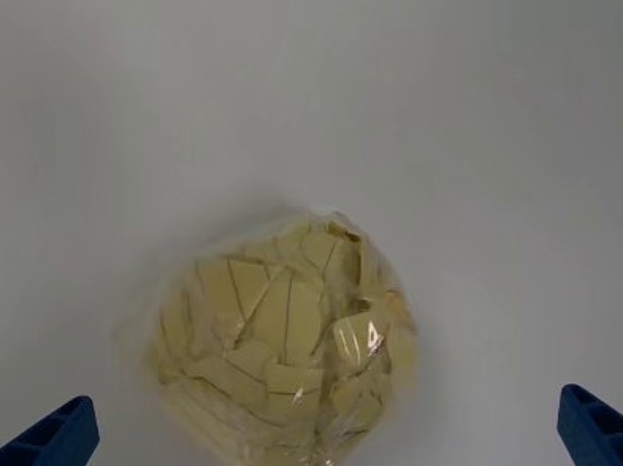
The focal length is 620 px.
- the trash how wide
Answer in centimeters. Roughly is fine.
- 6 cm
